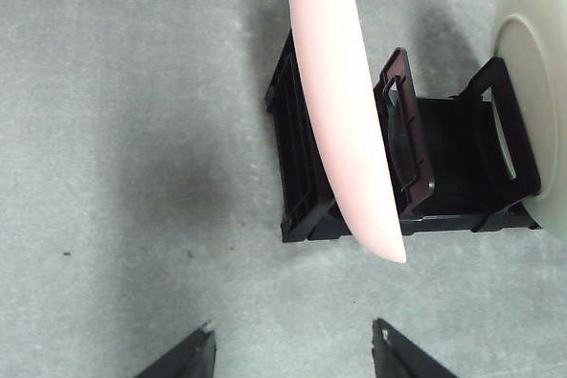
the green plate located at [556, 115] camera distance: 24.9 cm
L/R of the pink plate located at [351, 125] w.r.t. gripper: right
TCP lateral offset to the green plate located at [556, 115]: right by 14.8 cm
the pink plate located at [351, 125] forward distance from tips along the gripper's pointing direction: 7.2 cm
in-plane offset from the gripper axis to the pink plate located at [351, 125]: right by 2.1 cm, up by 4.9 cm
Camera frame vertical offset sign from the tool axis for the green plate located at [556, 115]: up
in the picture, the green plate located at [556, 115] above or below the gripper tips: above
